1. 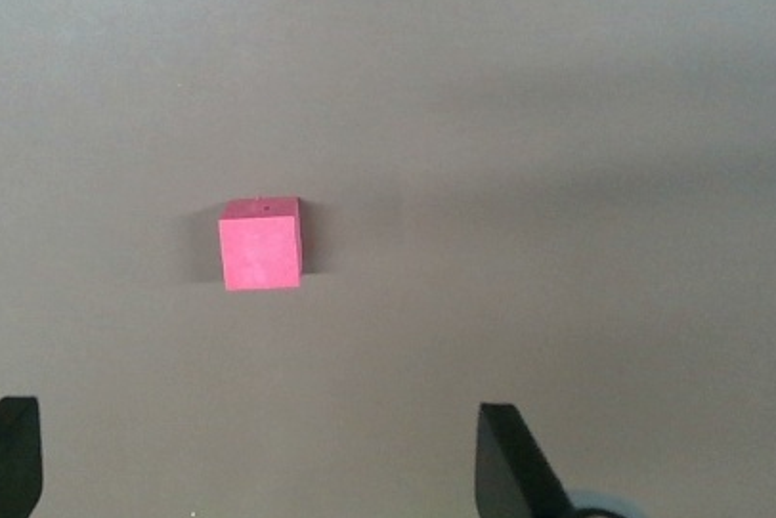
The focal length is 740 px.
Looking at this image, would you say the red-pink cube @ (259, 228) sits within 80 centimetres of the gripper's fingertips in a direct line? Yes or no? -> Yes.
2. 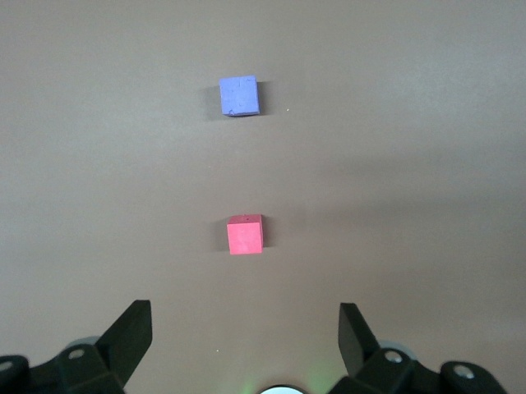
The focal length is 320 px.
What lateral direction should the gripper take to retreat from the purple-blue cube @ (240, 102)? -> Right.
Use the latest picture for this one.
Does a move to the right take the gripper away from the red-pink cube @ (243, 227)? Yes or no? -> Yes.
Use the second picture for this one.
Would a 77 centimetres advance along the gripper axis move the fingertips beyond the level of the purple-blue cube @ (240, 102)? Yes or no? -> Yes.
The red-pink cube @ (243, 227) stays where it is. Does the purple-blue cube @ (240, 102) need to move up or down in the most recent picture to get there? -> Down.
